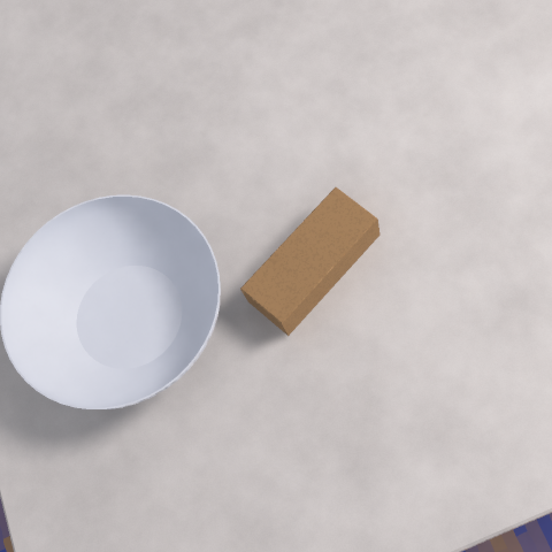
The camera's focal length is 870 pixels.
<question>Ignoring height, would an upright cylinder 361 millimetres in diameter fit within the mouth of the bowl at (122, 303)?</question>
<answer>No</answer>
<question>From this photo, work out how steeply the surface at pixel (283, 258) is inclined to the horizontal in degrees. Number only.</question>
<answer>0</answer>
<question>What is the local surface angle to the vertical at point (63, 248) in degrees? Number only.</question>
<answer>42</answer>
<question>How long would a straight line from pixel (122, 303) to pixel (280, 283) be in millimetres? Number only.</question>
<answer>134</answer>
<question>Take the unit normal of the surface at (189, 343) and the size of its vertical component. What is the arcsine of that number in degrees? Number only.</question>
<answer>50</answer>
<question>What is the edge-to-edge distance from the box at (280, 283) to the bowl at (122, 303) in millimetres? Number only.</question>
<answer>16</answer>
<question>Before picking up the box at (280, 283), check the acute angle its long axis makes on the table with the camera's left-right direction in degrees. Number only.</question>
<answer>47</answer>
